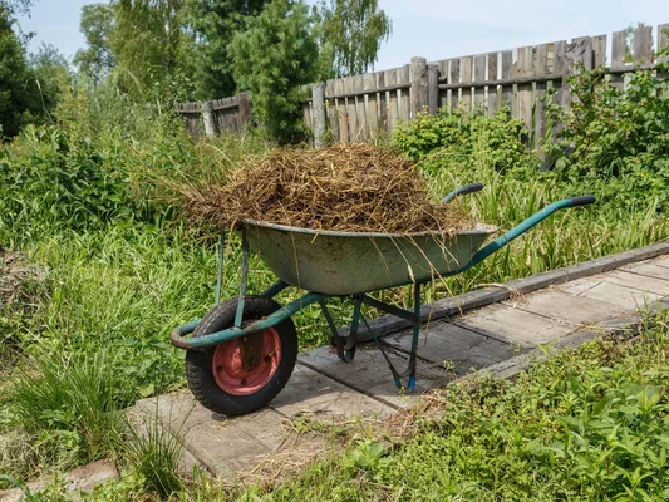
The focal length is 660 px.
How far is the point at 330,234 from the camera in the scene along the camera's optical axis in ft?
7.34

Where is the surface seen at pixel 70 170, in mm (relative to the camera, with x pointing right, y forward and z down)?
(-1874, 4681, -575)

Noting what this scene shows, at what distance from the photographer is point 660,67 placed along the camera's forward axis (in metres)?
6.13

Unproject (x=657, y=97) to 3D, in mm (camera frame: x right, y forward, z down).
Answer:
(3053, 6228, -1455)

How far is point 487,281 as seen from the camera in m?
4.46

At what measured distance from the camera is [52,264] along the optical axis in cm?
395

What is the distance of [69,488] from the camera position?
7.03 ft

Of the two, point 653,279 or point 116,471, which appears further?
point 653,279

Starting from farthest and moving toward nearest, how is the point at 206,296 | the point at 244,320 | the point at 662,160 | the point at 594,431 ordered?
the point at 662,160, the point at 206,296, the point at 244,320, the point at 594,431

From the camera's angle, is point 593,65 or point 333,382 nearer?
point 333,382

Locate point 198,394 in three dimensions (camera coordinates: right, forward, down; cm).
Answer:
(-49, 240, 52)

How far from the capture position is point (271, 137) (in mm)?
11204

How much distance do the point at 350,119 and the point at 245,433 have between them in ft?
25.7

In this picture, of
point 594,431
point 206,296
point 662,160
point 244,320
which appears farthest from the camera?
point 662,160

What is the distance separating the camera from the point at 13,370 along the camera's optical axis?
3214 millimetres

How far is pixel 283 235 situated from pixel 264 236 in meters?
0.13

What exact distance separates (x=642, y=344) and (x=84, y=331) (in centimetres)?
280

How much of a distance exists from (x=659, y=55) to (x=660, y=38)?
23 centimetres

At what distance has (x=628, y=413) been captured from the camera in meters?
2.11

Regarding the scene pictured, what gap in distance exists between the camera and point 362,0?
27327 mm

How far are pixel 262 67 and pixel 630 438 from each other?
10643 millimetres

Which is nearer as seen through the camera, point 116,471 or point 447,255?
point 116,471

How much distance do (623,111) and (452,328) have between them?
386cm
